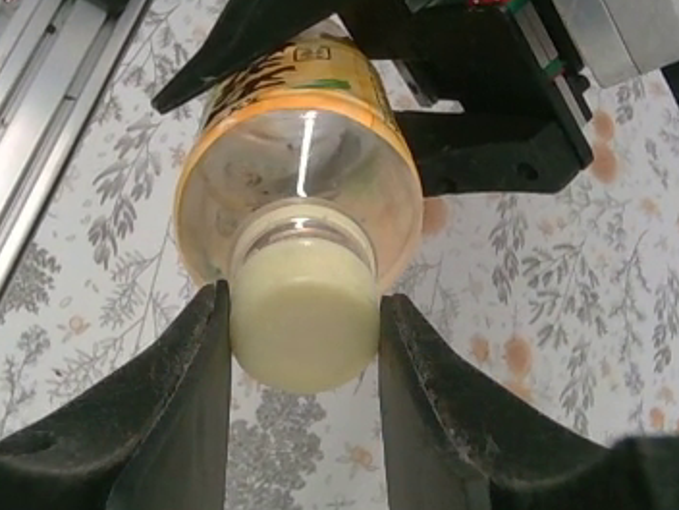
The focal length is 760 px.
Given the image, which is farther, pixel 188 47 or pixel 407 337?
pixel 188 47

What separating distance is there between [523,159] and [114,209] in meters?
0.32

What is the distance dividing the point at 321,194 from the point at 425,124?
0.357 ft

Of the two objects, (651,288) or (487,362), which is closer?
(487,362)

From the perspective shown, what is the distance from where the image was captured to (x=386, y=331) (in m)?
0.14

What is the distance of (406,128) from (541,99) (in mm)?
63

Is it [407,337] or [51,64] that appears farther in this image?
[51,64]

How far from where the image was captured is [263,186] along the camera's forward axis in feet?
0.57

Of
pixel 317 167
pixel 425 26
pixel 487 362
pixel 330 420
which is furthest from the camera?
pixel 487 362

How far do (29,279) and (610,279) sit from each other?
0.49 metres

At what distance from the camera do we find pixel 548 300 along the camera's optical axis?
2.135 feet

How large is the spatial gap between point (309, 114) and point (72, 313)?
0.33 metres

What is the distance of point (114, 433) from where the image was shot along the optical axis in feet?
0.25

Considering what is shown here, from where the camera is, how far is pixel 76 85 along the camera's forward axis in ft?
1.62

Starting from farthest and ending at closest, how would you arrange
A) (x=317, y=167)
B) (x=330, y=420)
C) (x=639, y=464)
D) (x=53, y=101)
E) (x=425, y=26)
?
(x=53, y=101)
(x=425, y=26)
(x=317, y=167)
(x=330, y=420)
(x=639, y=464)

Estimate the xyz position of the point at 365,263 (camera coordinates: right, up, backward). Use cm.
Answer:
(0.5, -0.2, -15.4)

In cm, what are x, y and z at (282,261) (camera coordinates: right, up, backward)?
(-1.1, -0.1, -14.2)

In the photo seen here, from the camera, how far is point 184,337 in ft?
0.37

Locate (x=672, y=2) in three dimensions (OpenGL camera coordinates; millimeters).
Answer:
(70, 53, -158)

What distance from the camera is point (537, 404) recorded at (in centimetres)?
62.1

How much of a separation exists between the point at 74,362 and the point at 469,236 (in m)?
0.32

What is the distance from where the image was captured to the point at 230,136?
175 mm

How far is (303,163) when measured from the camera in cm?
17.4
